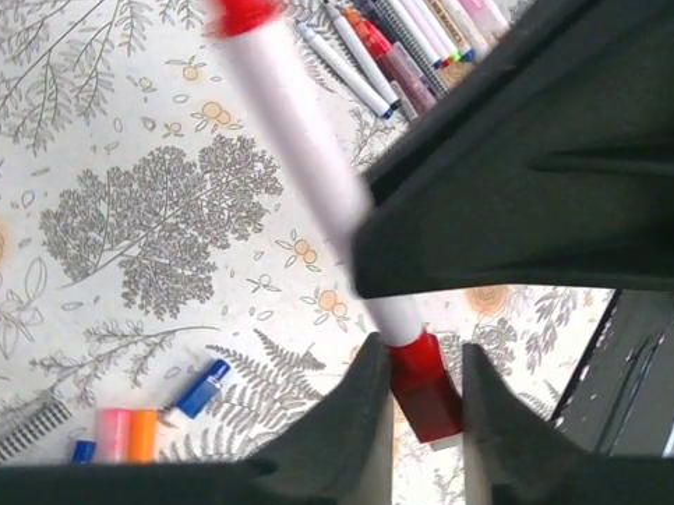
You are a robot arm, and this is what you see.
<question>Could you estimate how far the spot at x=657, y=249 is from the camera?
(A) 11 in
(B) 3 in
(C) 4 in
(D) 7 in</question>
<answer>C</answer>
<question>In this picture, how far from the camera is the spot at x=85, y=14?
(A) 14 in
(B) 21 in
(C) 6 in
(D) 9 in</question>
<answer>A</answer>
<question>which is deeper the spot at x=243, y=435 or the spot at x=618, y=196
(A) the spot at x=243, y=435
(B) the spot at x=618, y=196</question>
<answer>A</answer>
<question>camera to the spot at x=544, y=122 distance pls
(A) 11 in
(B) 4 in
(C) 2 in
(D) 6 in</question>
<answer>B</answer>
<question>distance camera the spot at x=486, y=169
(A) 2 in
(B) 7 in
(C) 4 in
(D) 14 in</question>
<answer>C</answer>
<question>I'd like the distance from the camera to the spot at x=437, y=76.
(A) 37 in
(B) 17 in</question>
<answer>B</answer>
